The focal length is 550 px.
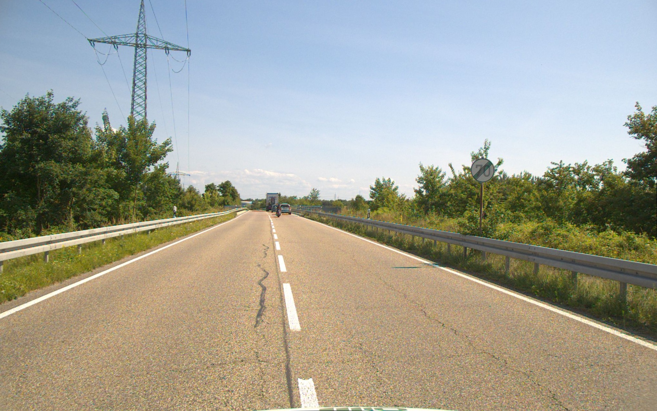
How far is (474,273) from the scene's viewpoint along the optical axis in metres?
12.3

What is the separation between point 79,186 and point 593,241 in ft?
83.9

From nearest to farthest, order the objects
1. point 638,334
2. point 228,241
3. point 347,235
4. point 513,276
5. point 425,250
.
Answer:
point 638,334 < point 513,276 < point 425,250 < point 228,241 < point 347,235

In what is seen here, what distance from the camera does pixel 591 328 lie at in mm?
6895

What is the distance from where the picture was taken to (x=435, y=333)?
21.9 feet

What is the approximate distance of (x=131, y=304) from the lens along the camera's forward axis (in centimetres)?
832

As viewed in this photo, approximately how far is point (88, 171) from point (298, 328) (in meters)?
26.0

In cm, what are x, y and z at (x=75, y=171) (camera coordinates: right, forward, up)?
(-1408, 3015, 160)

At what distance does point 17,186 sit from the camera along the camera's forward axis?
3043 cm

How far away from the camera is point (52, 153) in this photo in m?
28.3

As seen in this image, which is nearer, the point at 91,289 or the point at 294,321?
the point at 294,321

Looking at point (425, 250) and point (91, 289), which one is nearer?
point (91, 289)

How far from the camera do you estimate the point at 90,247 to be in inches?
569

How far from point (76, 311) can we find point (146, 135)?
36.1 meters

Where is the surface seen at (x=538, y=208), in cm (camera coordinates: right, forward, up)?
(933, 2525, -25)

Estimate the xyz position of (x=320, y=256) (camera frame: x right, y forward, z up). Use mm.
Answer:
(-399, 16437, -1522)

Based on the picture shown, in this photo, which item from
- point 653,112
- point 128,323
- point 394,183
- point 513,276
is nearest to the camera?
point 128,323

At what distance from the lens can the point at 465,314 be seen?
25.4 feet

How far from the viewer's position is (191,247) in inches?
737

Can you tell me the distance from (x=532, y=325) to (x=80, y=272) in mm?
8856

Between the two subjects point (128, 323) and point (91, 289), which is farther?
point (91, 289)

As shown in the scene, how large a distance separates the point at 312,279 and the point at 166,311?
3.95 m

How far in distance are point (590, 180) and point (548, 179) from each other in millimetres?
1841
